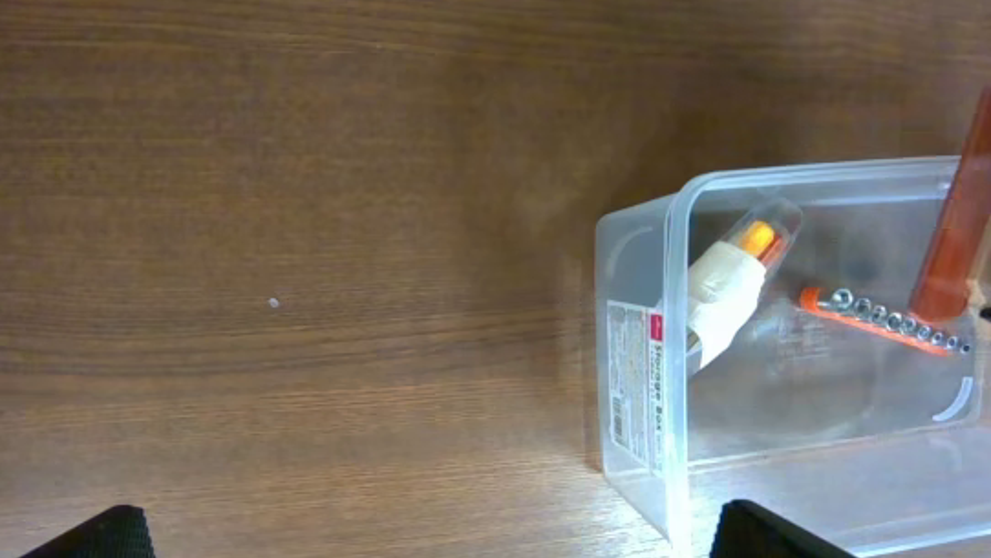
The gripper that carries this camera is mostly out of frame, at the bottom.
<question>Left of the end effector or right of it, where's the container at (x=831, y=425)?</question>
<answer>Right.</answer>
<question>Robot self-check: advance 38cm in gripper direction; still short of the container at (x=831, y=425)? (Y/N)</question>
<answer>N.</answer>
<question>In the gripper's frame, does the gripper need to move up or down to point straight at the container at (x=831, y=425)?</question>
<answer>Down.</answer>
